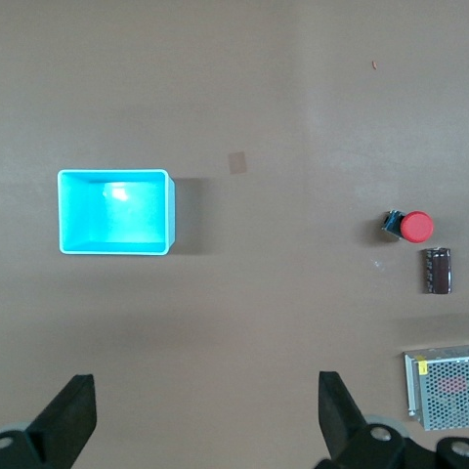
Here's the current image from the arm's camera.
Please work out how wide the red button is. Round it.
Answer:
About 0.04 meters
How much distance separates the camera from the red button? Round it.
Answer:
About 0.45 meters
